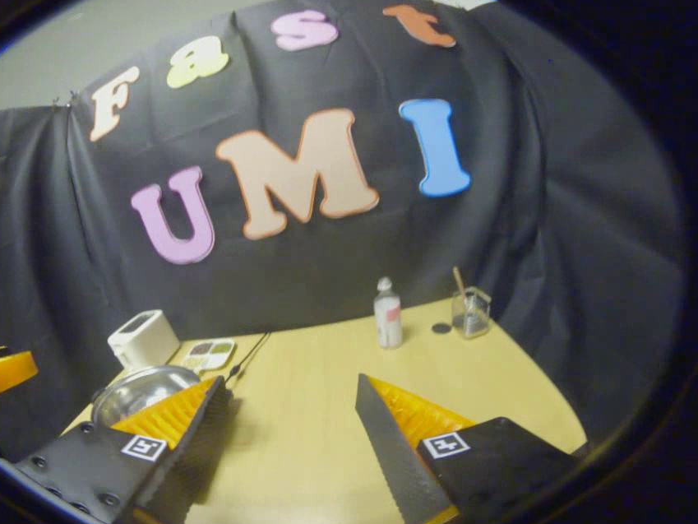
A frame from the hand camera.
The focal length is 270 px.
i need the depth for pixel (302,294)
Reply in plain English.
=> I'd estimate 0.746 meters.
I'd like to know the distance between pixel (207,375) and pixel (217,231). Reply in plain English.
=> Estimated: 0.457 meters.
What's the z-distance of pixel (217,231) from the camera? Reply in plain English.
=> Roughly 0.653 meters.
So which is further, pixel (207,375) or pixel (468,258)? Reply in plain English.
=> Pixel (468,258) is further.
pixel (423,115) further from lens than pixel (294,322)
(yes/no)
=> no
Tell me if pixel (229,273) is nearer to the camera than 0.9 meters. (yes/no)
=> yes
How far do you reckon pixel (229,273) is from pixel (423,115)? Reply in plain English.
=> Around 0.755 meters.
